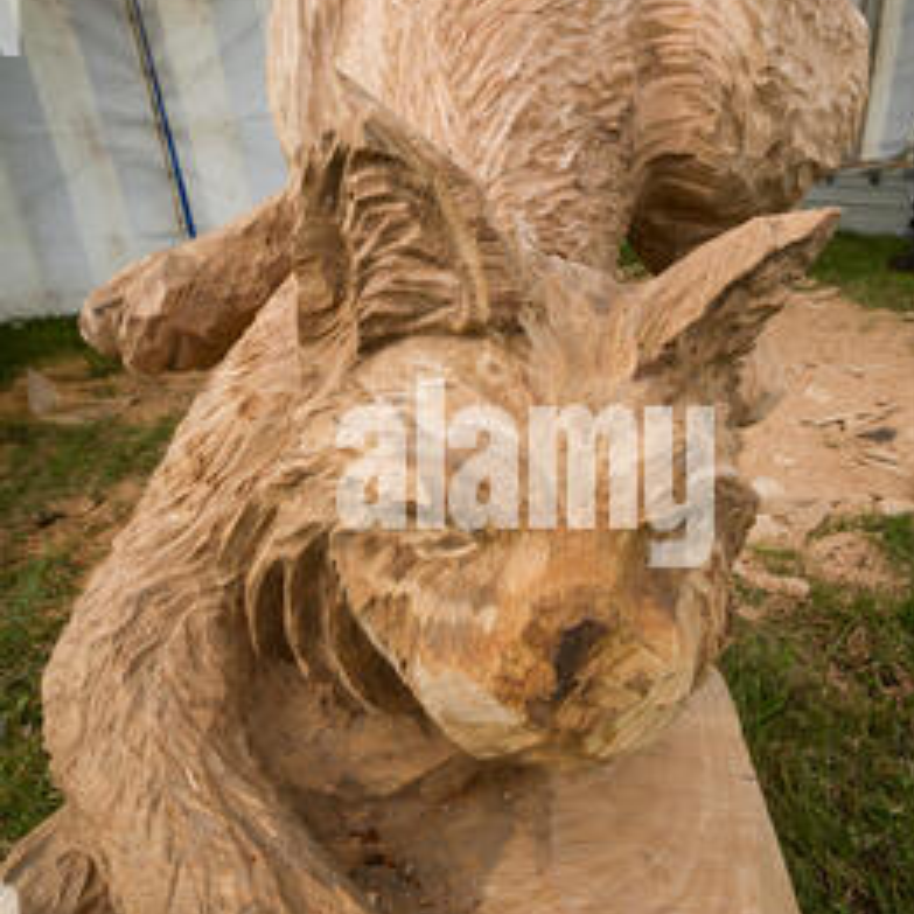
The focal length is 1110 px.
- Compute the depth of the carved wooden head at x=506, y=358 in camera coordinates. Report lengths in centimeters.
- It's 80.3 cm away.
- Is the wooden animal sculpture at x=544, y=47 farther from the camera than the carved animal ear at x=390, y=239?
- Yes
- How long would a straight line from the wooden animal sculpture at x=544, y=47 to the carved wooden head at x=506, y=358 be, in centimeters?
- About 62.8 cm.
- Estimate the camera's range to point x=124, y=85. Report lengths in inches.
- Looks like 167.6 in.
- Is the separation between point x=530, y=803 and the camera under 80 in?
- Yes
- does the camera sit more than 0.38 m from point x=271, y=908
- Yes
